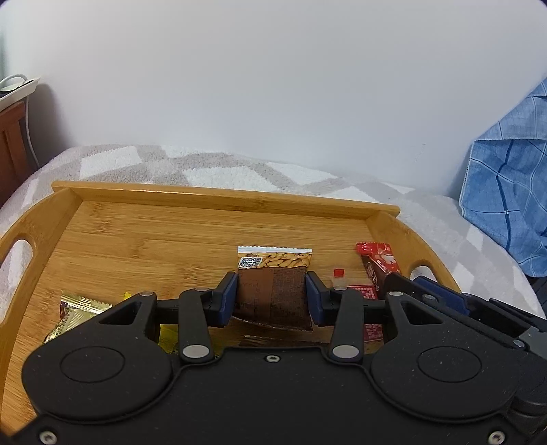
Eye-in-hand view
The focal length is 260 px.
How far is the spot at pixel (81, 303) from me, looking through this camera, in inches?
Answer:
4.7 inches
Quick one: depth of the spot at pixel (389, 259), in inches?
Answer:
7.8 inches
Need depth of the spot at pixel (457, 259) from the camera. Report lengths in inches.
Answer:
10.1 inches
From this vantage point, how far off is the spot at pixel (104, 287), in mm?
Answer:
149 millimeters
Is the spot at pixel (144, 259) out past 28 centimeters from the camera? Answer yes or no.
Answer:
no
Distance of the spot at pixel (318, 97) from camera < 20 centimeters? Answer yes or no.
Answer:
no
